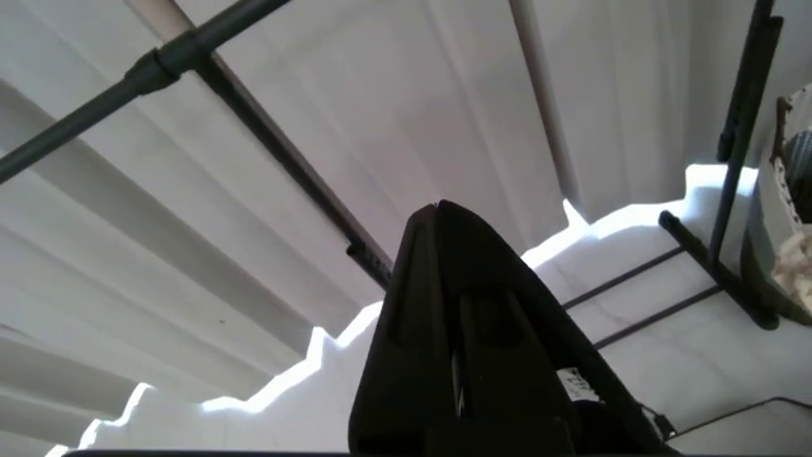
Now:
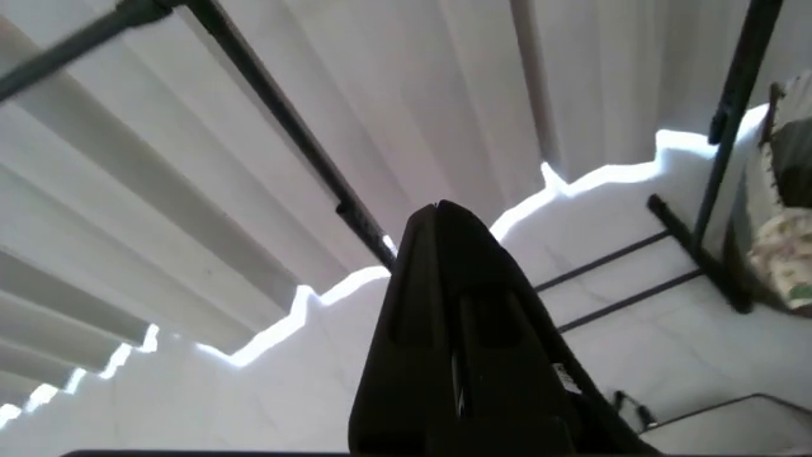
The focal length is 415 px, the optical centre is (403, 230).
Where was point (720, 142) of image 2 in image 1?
[729, 161]
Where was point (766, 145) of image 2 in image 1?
[778, 160]
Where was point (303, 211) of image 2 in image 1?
[312, 252]
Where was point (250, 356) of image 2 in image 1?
[266, 399]
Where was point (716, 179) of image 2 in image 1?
[728, 194]
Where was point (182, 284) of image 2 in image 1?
[194, 334]
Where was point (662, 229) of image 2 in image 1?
[677, 244]
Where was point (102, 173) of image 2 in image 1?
[110, 231]
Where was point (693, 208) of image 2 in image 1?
[705, 222]
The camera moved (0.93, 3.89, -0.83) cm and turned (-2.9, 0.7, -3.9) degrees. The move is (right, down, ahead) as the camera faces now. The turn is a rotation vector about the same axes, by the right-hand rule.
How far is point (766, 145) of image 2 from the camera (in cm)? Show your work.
Match in image 1: (778, 160)
Lens distortion: small
Corrected for the turn = (778, 160) rotated by (2.9, -0.7, 3.9) degrees = (777, 165)
Disparity in y = 165 − 145 = 20 px
Pixels from centre = 165 − 230 = -65 px
Depth = (focal length × move down − pixels from centre × move ahead) / disparity = (415 × 3.89 − (-65) × (-0.83)) / 20 = (1614.35 − 53.95) / 20 = 1560.4 / 20 = 78.0 cm
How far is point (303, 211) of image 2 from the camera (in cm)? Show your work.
Match in image 1: (312, 252)
Lens distortion: small
Corrected for the turn = (312, 252) rotated by (2.9, -0.7, 3.9) degrees = (306, 225)
Disparity in y = 225 − 211 = 14 px
Pixels from centre = 225 − 230 = -5 px
Depth = (focal length × move down − pixels from centre × move ahead) / disparity = (415 × 3.89 − (-5) × (-0.83)) / 14 = (1614.35 − 4.15) / 14 = 1610.2 / 14 = 115.0 cm
